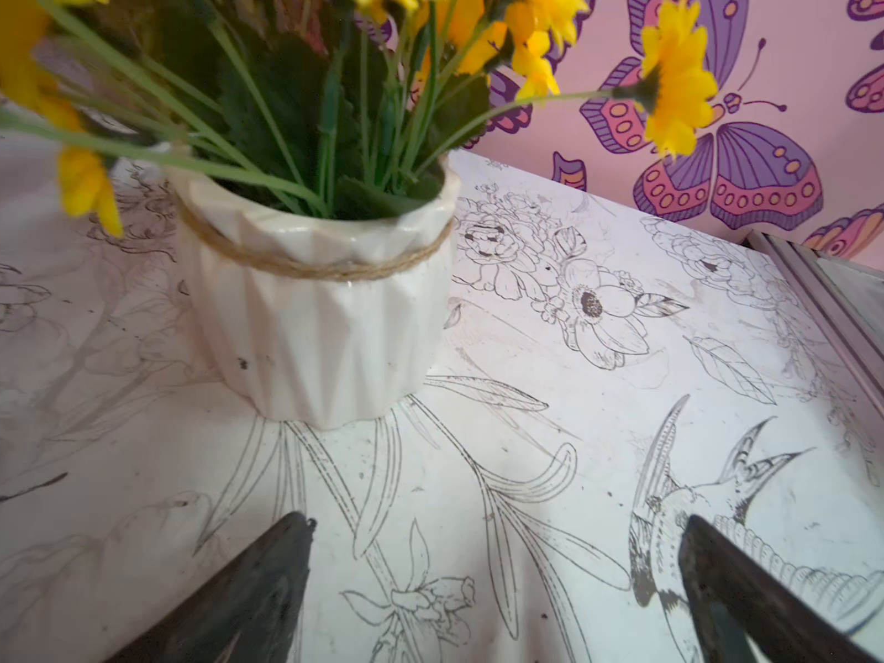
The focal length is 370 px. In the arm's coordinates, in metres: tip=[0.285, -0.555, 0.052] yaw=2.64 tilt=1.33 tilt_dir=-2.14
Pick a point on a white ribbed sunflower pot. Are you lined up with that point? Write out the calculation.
White ribbed sunflower pot: pixel (323, 348)
Where the gripper would land, going straight down: (468, 584)
Offset right in the image ≈ -0.056 m
Offset up in the image ≈ 0.044 m
Image right, in the arm's axes = (cos(yaw), sin(yaw)) = (cos(2.64), sin(2.64)) = (-0.877, 0.481)
Image up, in the arm's axes = (-sin(yaw), cos(yaw)) = (-0.481, -0.877)
Move = offset right × image right + offset up × image up = -0.056 × (-0.877, 0.481) + 0.044 × (-0.481, -0.877) = (0.028, -0.066) m
Goal = tip + move = (0.285, -0.555) + (0.028, -0.066) = (0.313, -0.621) m
Distance to move = √(0.028² + (-0.066)²) = 0.072 m
Lined up (within 0.02 m)? 0.072 ≥ 0.02, so no
